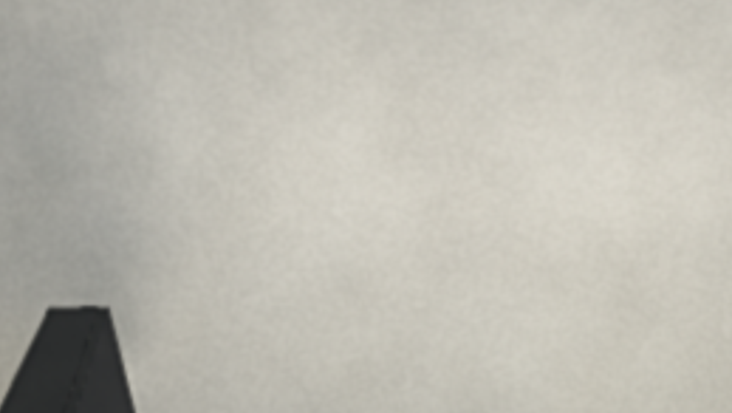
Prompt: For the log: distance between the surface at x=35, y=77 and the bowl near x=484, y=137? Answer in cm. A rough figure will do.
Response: I get 5 centimetres.

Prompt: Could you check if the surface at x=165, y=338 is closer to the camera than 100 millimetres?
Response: No

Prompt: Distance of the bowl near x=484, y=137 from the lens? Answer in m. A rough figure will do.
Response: 0.15 metres or so.

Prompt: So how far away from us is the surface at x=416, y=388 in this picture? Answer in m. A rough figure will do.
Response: Approximately 0.15 metres.

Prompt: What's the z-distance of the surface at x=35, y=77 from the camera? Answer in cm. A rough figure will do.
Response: Estimated at 14 centimetres.

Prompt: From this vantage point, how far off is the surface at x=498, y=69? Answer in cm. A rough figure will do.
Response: Maybe 14 centimetres.

